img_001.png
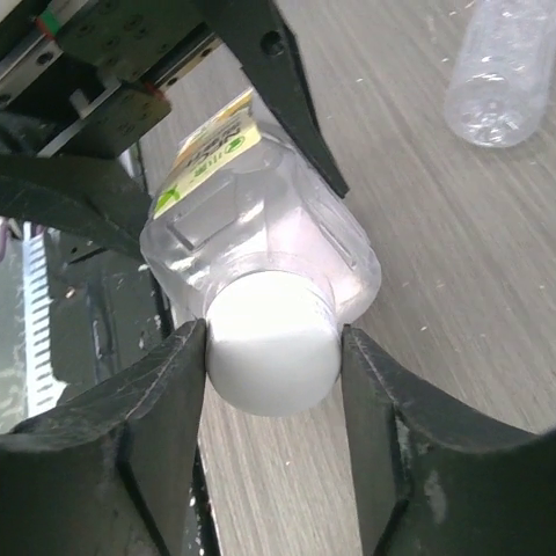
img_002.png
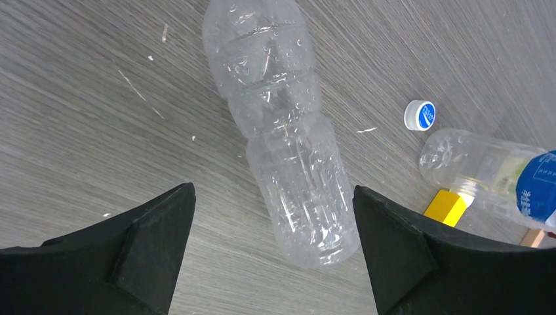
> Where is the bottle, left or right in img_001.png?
right
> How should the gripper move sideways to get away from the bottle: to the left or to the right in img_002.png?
left
